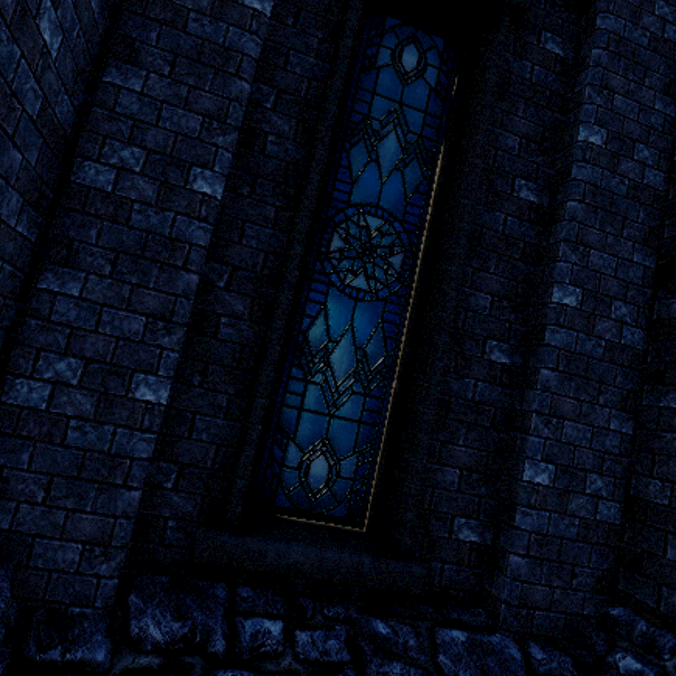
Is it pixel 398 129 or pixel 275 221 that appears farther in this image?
pixel 398 129

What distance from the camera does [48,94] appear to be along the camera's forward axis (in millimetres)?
2799

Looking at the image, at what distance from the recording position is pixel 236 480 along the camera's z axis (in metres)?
3.57

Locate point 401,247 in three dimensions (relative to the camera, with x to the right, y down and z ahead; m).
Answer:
(0.57, -0.82, 4.50)

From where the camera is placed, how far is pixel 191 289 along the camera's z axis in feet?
11.2

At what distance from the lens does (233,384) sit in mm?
3720

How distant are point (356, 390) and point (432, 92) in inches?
114

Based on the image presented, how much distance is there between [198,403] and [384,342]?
1686 millimetres

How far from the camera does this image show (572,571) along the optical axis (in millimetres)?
4129

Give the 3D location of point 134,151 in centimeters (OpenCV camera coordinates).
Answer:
(-141, -129, 333)

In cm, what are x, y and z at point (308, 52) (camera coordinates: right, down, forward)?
(-25, -237, 403)

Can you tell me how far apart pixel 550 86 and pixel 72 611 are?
5716 mm

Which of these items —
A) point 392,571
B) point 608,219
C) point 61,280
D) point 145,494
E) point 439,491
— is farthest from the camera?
point 608,219

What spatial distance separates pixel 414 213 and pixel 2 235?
3226 millimetres

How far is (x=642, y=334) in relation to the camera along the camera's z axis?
176 inches

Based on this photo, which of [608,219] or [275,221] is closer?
[275,221]

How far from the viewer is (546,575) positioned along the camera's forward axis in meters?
4.06

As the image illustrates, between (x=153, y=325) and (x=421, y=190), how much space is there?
2.71 metres

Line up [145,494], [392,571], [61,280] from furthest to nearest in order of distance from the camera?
[392,571] → [145,494] → [61,280]

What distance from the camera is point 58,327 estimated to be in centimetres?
314

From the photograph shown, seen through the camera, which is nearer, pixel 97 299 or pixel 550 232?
pixel 97 299

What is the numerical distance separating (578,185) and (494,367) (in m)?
1.74

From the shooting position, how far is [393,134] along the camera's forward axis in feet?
14.9
